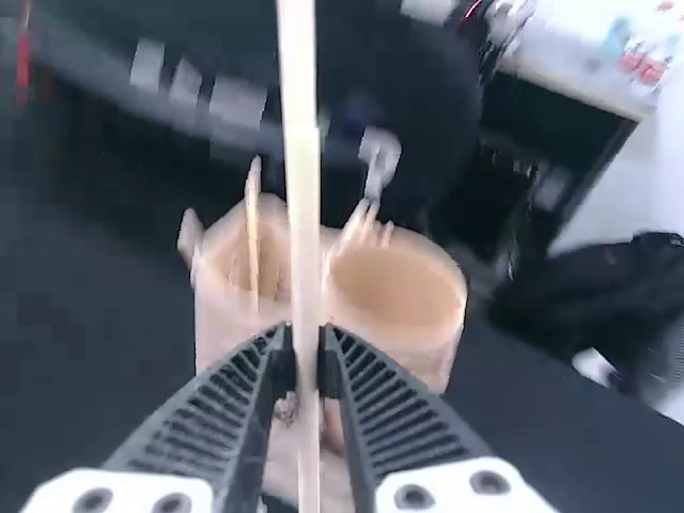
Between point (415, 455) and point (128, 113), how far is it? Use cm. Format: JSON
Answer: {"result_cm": 56.0}
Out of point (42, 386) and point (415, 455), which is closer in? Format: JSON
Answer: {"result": "point (415, 455)"}
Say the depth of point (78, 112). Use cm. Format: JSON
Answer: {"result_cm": 57.8}
